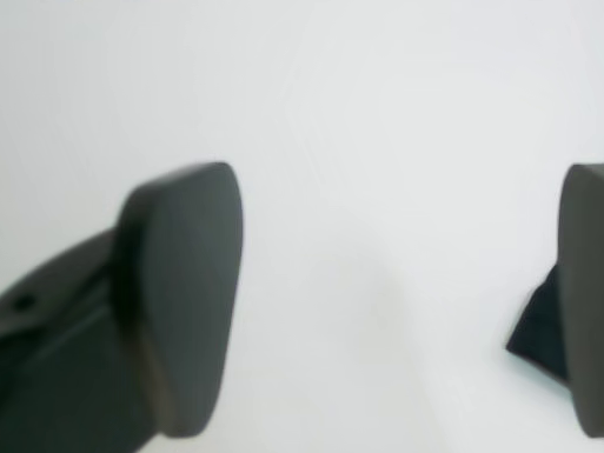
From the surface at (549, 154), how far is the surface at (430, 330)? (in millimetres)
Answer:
approx. 85 millimetres
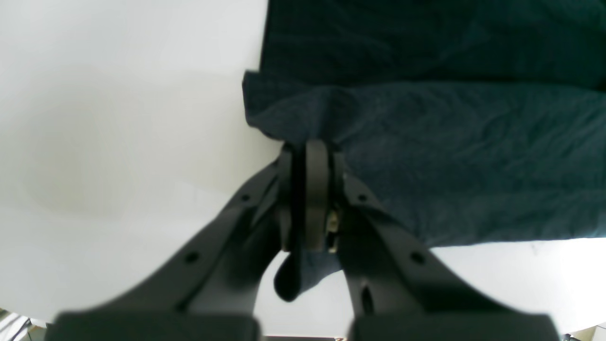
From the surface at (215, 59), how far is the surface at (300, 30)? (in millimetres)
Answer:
approx. 73 millimetres
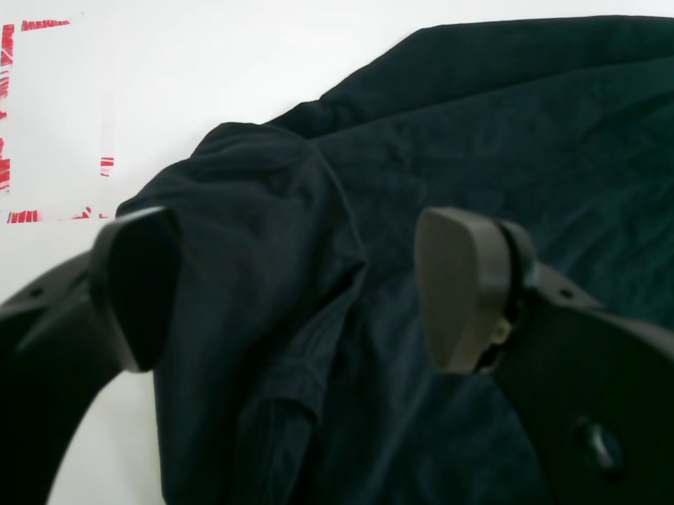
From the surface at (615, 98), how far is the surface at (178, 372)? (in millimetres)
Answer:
approx. 328 millimetres
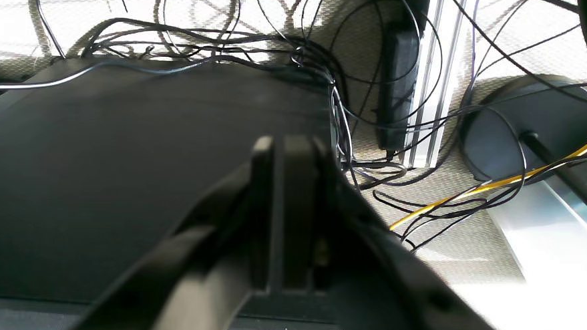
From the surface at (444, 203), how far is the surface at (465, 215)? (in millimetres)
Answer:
approx. 48 millimetres
